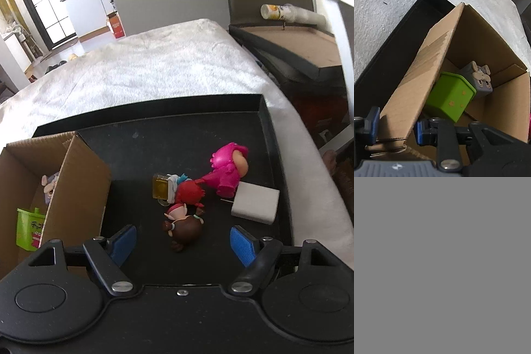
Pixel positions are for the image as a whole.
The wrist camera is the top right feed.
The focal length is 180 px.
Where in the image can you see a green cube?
[451,96]

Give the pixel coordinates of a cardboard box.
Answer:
[411,80]

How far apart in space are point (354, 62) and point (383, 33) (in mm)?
69

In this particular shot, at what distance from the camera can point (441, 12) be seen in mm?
337

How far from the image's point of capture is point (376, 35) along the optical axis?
0.24m

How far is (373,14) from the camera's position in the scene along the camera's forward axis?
0.817ft

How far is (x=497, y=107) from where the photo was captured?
25.4 centimetres

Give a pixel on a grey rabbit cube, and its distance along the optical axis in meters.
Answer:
(480, 80), 0.232 meters

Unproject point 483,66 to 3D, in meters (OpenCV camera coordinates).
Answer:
(0.059, -0.029, 0.255)

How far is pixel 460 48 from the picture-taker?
25.1cm

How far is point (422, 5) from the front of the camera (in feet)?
1.03

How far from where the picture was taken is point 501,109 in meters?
0.24

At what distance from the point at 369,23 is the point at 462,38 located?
13.6 centimetres

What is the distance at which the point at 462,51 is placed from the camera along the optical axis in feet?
0.83

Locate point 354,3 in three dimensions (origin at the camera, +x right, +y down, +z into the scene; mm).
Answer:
(-131, -130, 235)
